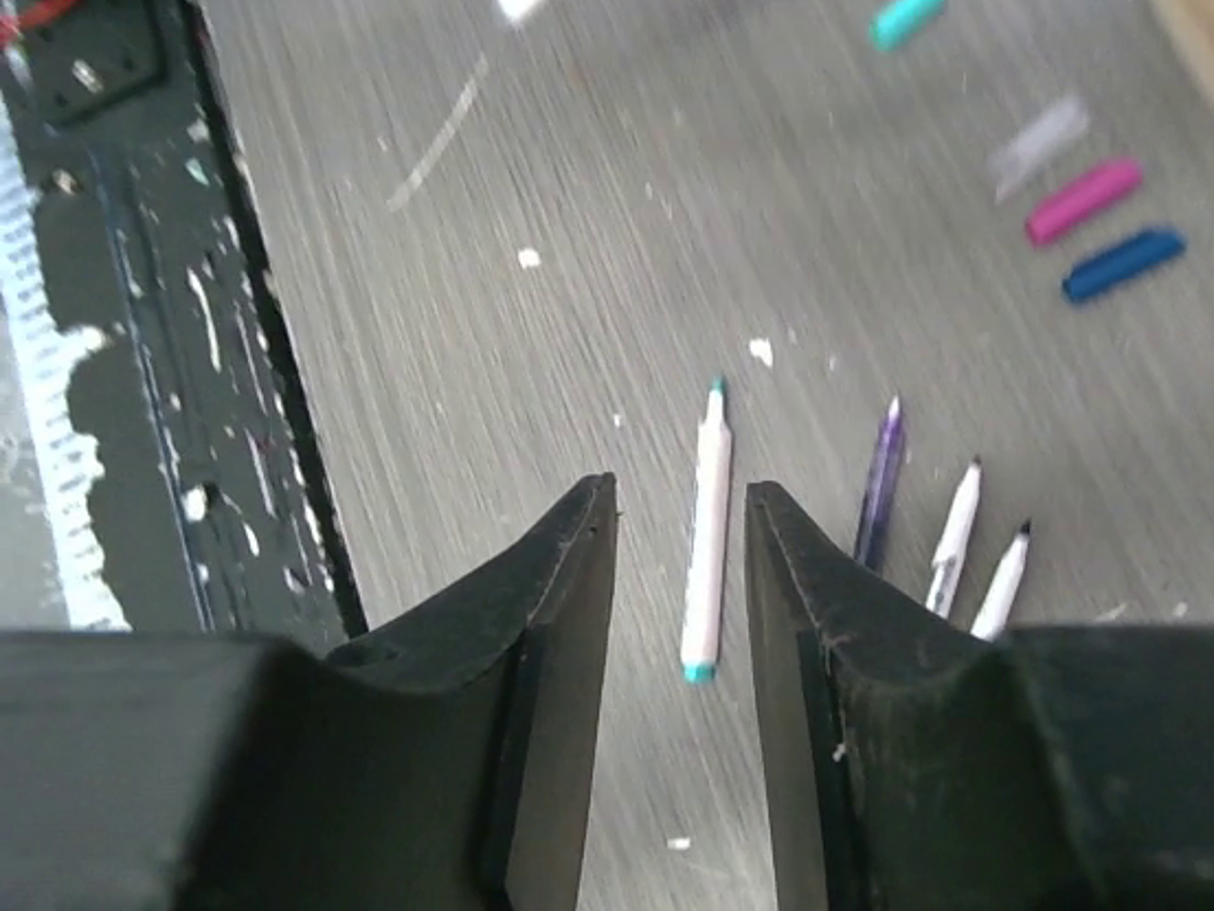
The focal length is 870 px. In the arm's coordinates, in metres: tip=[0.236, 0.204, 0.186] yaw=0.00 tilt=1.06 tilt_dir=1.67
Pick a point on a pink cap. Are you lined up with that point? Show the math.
Pink cap: pixel (1100, 187)
Going straight down, the gripper lands at: (771, 527)
Gap right in the image ≈ 0.122 m
Gap up in the image ≈ 0.120 m
Image right, in the arm's axes = (cos(yaw), sin(yaw)) = (cos(0.00), sin(0.00)) = (1.000, 0.000)
Image up, in the arm's axes = (-sin(yaw), cos(yaw)) = (0.000, 1.000)
Move = gap right * image right + gap up * image up = 0.122 * (1.000, 0.000) + 0.120 * (0.000, 1.000) = (0.122, 0.120) m
Target = tip + move = (0.236, 0.204) + (0.122, 0.120) = (0.358, 0.324) m
Distance to move = sqrt(0.122^2 + 0.120^2) = 0.171 m
Lined up (within 0.02 m)? 0.171 >= 0.02, so no
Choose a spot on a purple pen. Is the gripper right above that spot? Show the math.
Purple pen: pixel (885, 466)
Going straight down, the gripper lands at: (771, 527)
Gap right in the image ≈ 0.043 m
Gap up in the image ≈ 0.021 m
Image right, in the arm's axes = (cos(yaw), sin(yaw)) = (cos(0.00), sin(0.00)) = (1.000, 0.000)
Image up, in the arm's axes = (-sin(yaw), cos(yaw)) = (0.000, 1.000)
Move = gap right * image right + gap up * image up = 0.043 * (1.000, 0.000) + 0.021 * (0.000, 1.000) = (0.043, 0.021) m
Target = tip + move = (0.236, 0.204) + (0.043, 0.021) = (0.279, 0.225) m
Distance to move = sqrt(0.043^2 + 0.021^2) = 0.048 m
Lined up (within 0.02 m)? 0.048 >= 0.02, so no
